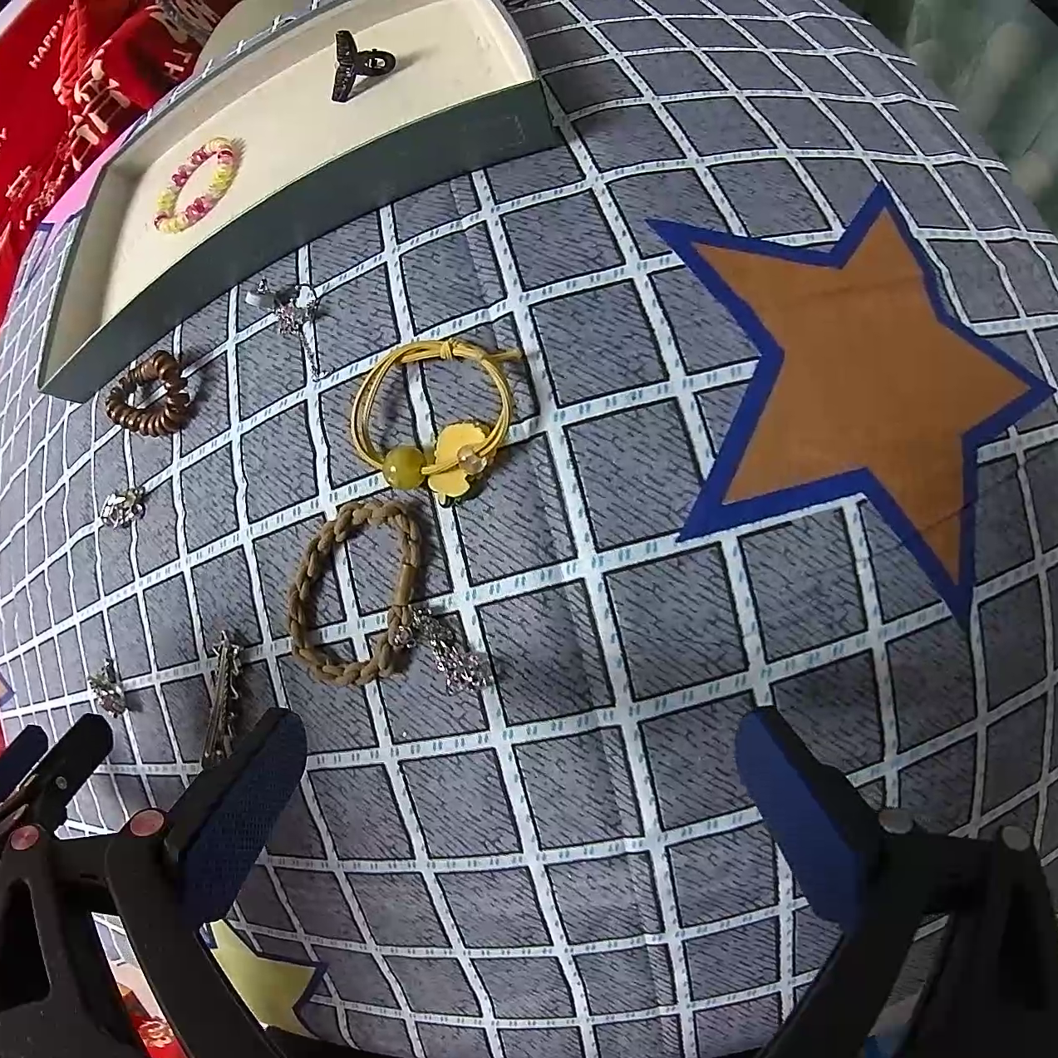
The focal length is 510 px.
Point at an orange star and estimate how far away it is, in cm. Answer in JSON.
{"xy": [872, 396], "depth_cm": 12.2}
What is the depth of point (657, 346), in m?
0.138
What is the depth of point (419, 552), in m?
0.151
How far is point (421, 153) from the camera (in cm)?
13.6
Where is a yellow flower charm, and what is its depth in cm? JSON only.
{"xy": [456, 440], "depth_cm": 14.6}
